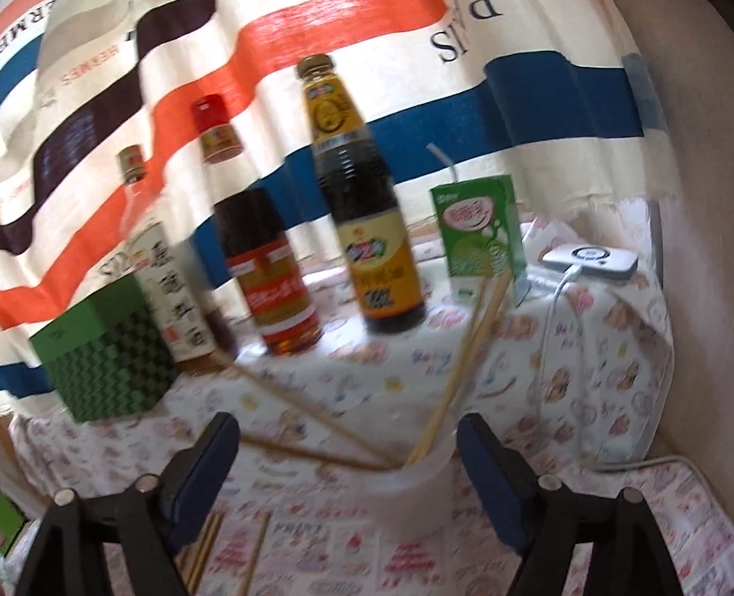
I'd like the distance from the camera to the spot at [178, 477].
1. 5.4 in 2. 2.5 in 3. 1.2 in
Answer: 2. 2.5 in
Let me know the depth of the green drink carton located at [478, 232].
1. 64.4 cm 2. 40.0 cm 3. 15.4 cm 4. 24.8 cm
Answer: 4. 24.8 cm
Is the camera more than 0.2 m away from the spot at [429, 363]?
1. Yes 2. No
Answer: 1. Yes
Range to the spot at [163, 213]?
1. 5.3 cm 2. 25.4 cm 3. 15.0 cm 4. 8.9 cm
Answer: 2. 25.4 cm
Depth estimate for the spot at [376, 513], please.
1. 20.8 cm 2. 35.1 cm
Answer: 1. 20.8 cm
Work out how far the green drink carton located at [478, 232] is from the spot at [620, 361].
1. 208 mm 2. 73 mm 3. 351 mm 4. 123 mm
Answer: 1. 208 mm
